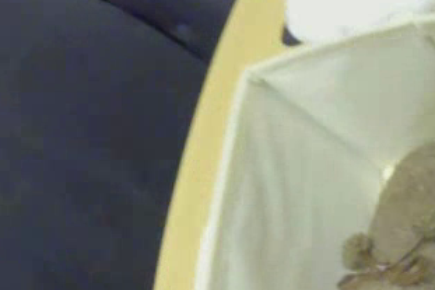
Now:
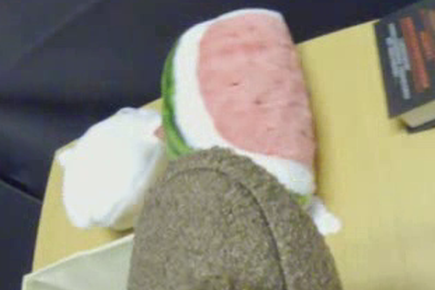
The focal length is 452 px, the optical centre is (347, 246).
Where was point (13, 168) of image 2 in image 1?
[175, 22]
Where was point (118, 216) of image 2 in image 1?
[393, 35]
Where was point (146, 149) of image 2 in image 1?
out of view
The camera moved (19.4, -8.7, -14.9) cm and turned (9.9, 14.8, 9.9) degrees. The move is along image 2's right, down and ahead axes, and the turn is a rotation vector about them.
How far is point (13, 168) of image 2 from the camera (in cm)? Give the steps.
Same point in image 1: (175, 22)
Lens distortion: too large to triangulate
Depth by eye: about 83.0 cm
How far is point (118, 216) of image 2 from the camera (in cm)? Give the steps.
Same point in image 1: (393, 35)
Lens distortion: too large to triangulate
Depth by eye: about 48.4 cm
